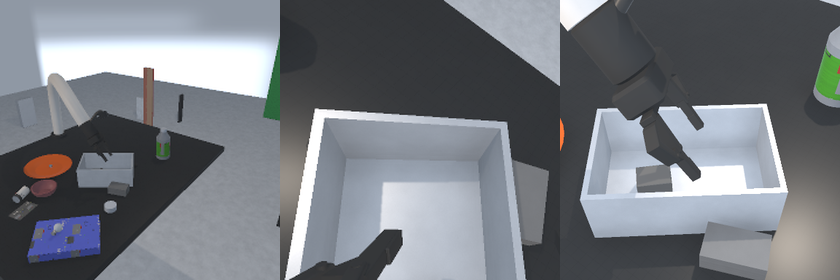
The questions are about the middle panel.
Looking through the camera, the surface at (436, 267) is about 0.237 meters away.
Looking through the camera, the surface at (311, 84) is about 0.314 meters away.
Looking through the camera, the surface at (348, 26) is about 0.350 meters away.
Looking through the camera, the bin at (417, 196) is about 0.264 meters away.
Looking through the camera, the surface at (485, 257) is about 0.237 meters away.
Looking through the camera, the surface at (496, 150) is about 0.218 meters away.
